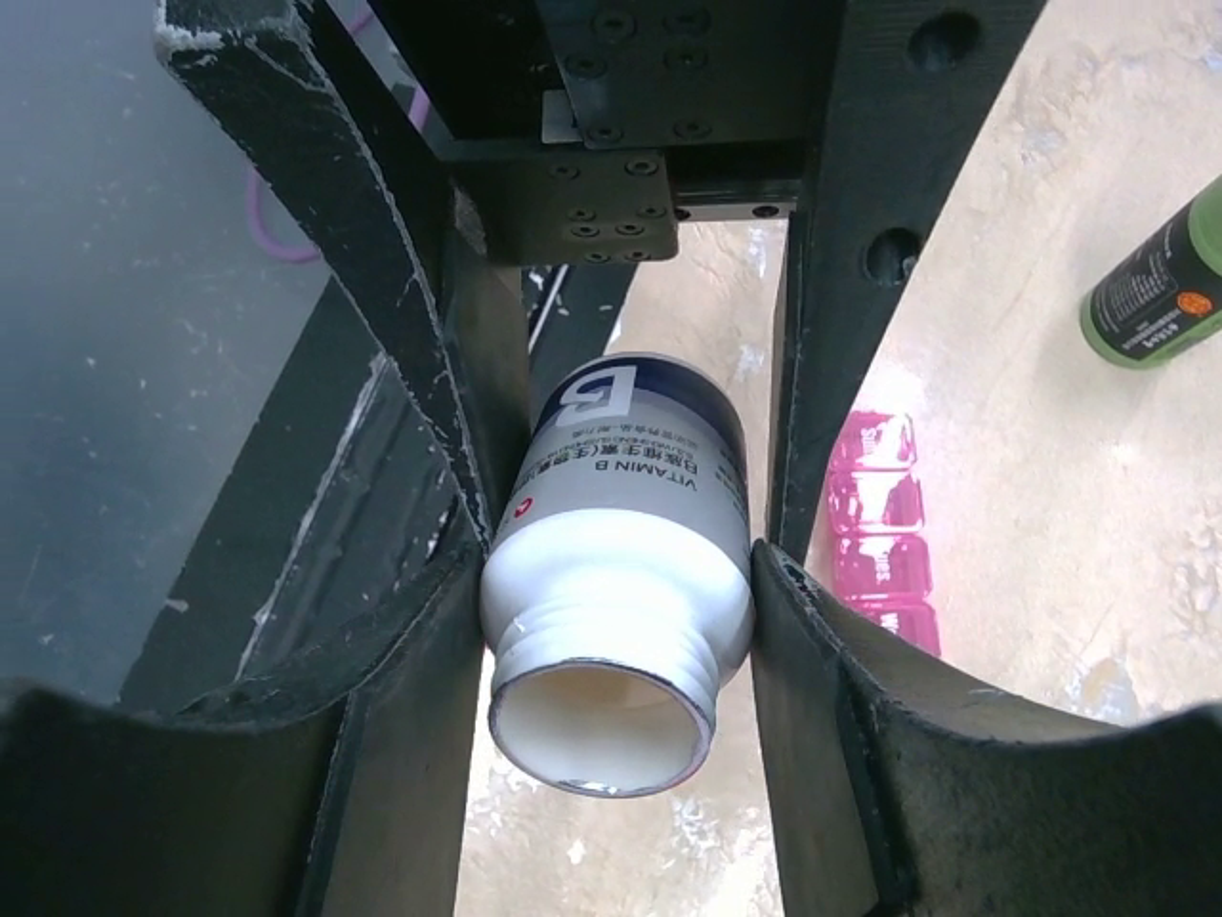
<question>Determine the 3D coordinates of the bottle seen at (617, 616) in the camera frame, defined as x forward, y right, z up, and express them in cm.</question>
<answer>(11.5, -0.1, -2.2)</answer>
<question>Estimate where the pink pill-organiser strip is relative to the camera in 3D, returning x, y, z in cm with axes x forward, y right, z up.</question>
<answer>(32.9, 10.9, -1.6)</answer>
